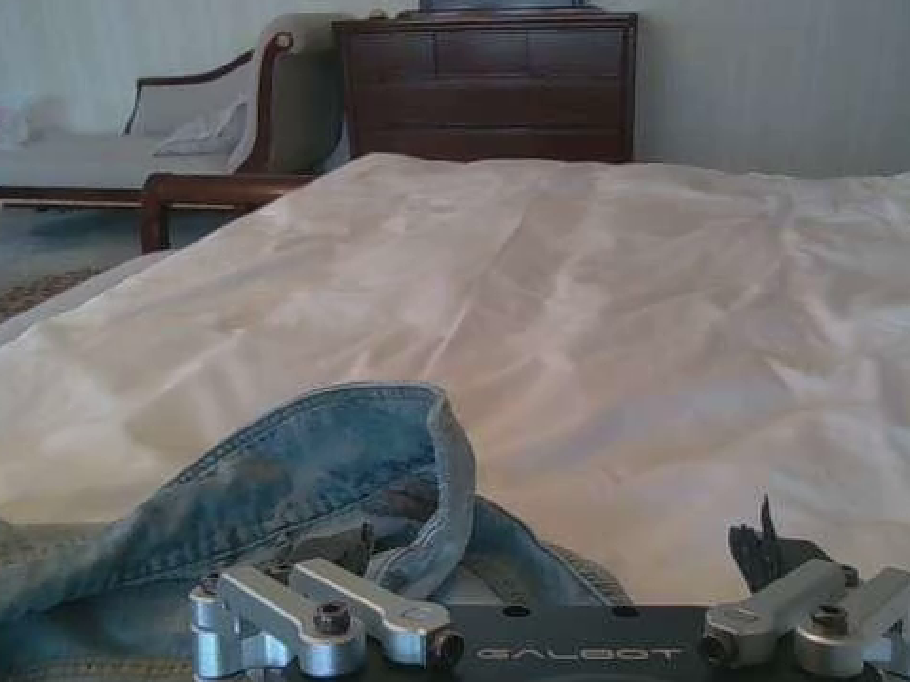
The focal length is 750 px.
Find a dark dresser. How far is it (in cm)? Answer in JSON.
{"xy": [485, 84], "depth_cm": 286.2}
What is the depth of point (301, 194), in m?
1.239
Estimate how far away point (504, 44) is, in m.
2.795
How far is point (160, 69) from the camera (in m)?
3.506
